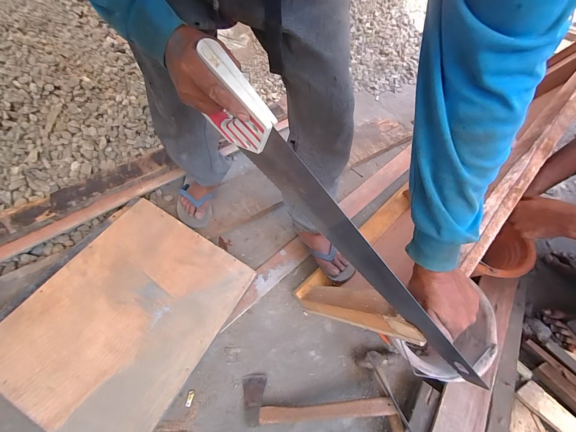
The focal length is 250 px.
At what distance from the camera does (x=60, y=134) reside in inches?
32.86

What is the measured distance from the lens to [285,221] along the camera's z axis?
2.834ft

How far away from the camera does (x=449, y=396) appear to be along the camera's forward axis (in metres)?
0.589

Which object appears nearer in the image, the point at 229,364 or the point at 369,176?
the point at 229,364

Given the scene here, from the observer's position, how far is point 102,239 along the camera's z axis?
2.187ft

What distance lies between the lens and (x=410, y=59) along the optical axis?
149.5cm

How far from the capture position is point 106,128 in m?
0.885

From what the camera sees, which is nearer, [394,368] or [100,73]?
[394,368]

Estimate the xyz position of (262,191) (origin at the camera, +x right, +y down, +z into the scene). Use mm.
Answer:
(-89, -84, 882)

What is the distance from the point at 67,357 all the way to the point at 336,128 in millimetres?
730

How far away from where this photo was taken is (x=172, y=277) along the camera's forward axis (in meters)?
0.665

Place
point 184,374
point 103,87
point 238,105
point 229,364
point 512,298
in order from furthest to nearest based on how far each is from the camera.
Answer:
point 103,87 → point 512,298 → point 229,364 → point 184,374 → point 238,105

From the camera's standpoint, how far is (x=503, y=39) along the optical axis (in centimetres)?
19.8

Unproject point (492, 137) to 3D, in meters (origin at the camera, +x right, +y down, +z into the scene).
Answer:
(0.198, -0.076, 0.246)

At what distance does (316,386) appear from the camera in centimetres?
63.0

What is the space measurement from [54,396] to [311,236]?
66.9 cm

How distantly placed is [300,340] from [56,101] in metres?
1.073

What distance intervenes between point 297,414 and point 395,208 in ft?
2.131

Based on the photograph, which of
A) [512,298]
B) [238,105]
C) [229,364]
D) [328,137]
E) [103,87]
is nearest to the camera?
[238,105]

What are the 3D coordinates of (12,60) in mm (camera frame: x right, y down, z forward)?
(-866, -488, 797)

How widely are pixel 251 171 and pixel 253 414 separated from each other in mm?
744

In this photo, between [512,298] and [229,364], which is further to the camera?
[512,298]

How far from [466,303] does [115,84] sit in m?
1.190
